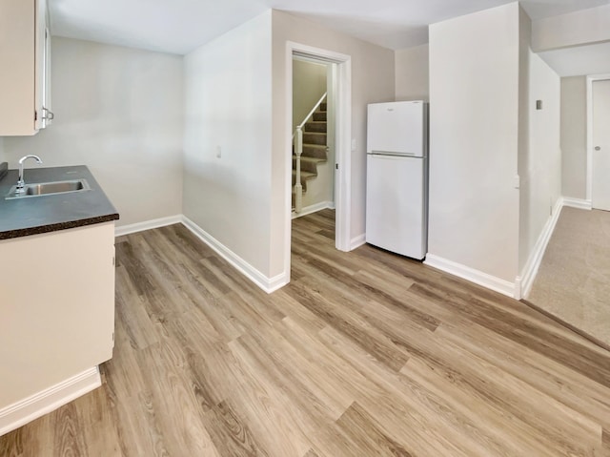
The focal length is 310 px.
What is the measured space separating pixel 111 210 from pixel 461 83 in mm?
2802

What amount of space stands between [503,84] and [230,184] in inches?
101

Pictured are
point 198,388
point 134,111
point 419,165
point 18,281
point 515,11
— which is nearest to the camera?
point 18,281

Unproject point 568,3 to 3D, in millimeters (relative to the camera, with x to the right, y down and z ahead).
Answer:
(1917, -1636, 2256)

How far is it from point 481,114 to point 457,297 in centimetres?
153

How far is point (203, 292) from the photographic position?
2691 mm

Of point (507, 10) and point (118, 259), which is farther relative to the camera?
point (118, 259)

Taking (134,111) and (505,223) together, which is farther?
(134,111)

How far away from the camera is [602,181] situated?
5.00m

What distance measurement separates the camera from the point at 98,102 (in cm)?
367

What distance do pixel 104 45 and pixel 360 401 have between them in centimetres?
446

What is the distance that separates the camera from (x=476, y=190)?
8.86 feet

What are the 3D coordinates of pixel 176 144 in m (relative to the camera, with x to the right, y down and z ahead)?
(-1.80, -1.18, 4.35)

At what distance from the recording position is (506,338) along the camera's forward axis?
2098 millimetres

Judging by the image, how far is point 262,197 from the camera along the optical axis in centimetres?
273

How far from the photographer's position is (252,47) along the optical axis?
8.74 ft

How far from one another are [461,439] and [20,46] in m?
2.76

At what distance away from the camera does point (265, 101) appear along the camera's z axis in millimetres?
2551

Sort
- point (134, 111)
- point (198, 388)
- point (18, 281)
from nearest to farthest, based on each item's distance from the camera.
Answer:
point (18, 281), point (198, 388), point (134, 111)

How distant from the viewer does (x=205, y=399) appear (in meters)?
1.62

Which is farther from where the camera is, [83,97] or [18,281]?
[83,97]

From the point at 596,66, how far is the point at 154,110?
5.80 metres

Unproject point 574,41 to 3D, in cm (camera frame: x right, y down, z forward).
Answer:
(211, -146, 243)
